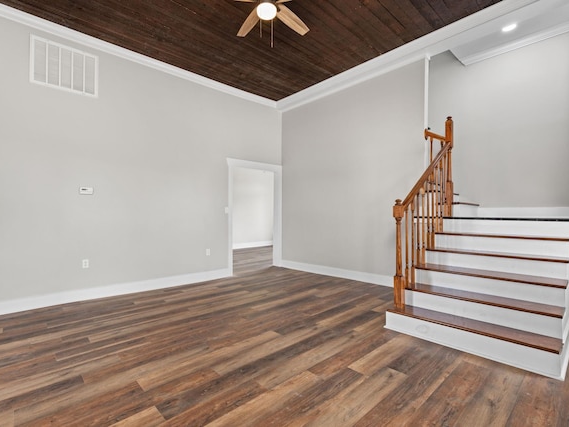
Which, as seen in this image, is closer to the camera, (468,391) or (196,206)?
(468,391)

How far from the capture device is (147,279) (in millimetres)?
4318

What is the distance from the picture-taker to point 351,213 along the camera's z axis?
5.08 m

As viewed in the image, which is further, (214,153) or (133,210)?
(214,153)

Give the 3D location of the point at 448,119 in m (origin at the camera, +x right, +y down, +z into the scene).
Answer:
(2.36, -1.35, 4.28)

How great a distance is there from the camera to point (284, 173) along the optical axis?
6276 mm

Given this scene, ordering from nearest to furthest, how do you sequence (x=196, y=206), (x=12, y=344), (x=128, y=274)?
(x=12, y=344) < (x=128, y=274) < (x=196, y=206)

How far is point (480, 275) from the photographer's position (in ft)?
9.43

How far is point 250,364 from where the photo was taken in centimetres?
222

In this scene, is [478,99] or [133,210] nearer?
[133,210]

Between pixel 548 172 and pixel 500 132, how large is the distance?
3.02 ft

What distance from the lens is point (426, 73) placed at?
4224mm

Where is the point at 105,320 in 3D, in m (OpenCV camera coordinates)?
(-1.92, 1.15, 3.07)

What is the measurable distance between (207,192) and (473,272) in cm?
397

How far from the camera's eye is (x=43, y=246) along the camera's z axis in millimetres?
3470

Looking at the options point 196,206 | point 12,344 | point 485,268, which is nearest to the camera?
point 12,344

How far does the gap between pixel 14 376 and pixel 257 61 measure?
4.51 metres

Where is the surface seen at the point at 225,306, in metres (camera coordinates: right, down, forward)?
(-0.73, 1.15, 3.57)

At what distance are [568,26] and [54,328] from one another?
7.39 metres

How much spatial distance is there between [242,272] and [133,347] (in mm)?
3172

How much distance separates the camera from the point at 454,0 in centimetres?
326

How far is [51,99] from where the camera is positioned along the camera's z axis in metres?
3.54

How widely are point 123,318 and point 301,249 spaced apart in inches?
137
